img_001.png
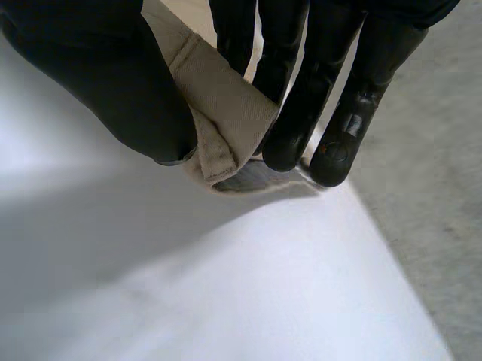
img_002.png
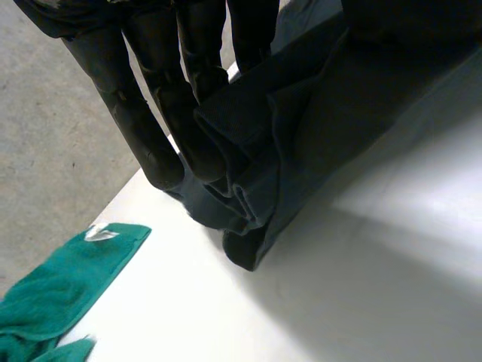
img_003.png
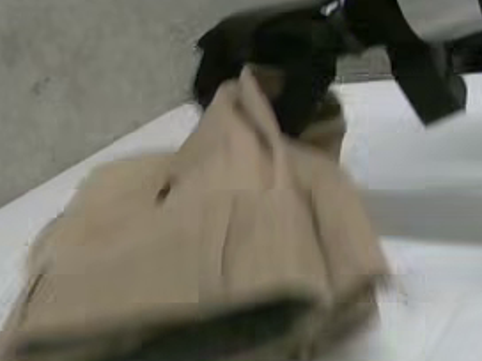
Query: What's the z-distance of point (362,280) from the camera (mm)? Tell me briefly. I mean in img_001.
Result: 413 mm or so.
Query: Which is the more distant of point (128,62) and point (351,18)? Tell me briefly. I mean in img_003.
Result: The more distant is point (128,62).
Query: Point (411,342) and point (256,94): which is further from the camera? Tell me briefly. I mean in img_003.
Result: Farther: point (256,94)
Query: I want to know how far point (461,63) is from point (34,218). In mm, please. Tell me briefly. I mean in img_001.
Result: Estimated: 592 mm.
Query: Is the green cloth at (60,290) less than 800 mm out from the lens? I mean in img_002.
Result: Yes
